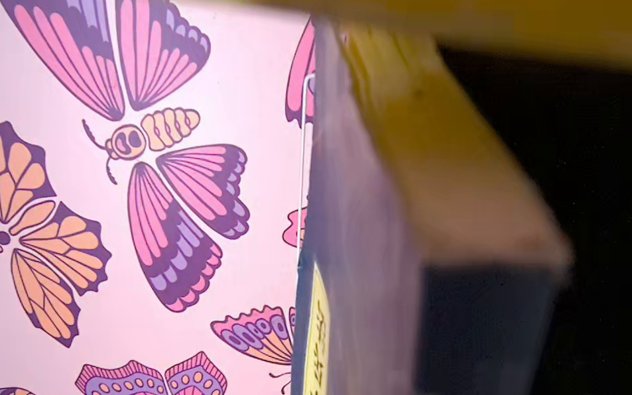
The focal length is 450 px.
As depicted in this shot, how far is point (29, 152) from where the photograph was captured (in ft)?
1.427

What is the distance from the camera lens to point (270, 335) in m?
0.545

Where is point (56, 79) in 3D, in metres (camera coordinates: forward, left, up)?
(0.409, 0.215, 0.089)

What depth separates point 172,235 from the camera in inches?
18.89

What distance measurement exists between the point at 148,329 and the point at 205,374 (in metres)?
0.094

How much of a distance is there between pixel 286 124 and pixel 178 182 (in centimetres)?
12.0

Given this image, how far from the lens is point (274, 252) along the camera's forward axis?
494mm

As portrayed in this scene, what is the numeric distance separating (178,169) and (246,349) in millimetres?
232

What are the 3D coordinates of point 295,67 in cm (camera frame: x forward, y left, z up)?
(41.3, 1.6, 10.4)

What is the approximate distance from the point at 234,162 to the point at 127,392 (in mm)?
332

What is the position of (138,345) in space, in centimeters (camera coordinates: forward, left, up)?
(54.0, 21.0, -16.8)

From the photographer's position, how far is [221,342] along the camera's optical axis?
0.546m

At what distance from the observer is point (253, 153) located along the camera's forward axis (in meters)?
0.446

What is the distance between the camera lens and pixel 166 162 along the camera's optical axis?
445mm

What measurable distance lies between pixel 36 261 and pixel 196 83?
0.249 m

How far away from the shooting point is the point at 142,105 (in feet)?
1.384

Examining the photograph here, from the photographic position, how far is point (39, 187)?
450mm
